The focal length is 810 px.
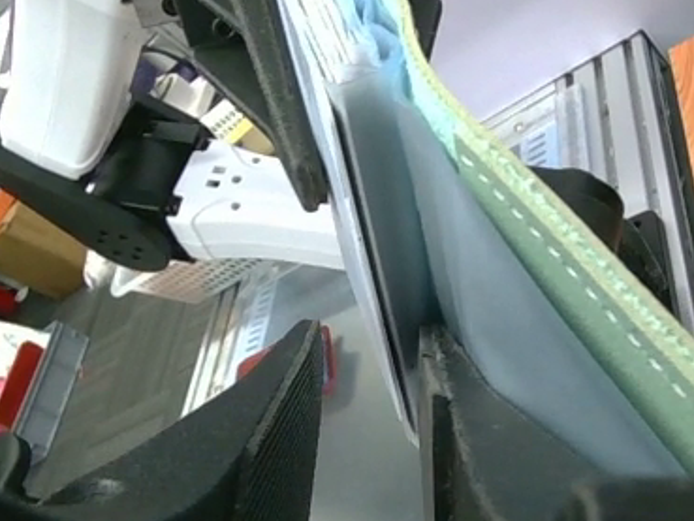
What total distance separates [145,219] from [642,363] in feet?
1.411

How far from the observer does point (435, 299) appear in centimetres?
12.7

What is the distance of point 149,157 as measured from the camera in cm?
49.7

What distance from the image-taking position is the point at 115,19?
359 mm

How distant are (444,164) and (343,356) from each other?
652 mm

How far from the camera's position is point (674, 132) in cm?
59.5

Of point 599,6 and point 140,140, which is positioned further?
point 599,6

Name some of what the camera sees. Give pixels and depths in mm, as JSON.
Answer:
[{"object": "grey card", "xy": [367, 205], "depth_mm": 115}]

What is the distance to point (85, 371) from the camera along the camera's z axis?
139.78 inches

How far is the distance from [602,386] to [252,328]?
82.4 centimetres

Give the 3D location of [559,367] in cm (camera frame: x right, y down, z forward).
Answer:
(2.8, 1.4, 10.4)

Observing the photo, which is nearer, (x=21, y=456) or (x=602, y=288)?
(x=602, y=288)

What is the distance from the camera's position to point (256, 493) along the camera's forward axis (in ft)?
0.268

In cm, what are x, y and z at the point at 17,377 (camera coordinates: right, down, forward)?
(-135.5, 48.1, 346.7)

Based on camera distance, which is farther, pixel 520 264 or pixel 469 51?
pixel 469 51

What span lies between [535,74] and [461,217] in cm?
67.4

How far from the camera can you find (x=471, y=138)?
3.97 inches

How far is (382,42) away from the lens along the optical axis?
0.103 m
